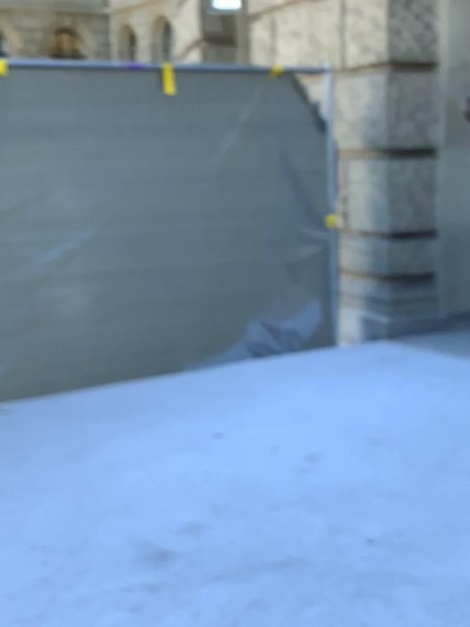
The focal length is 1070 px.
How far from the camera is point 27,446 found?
4838 millimetres

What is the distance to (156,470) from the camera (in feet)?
14.2

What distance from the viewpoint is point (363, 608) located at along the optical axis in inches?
118

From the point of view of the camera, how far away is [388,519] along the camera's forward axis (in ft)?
12.0

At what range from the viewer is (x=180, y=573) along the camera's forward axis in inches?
131
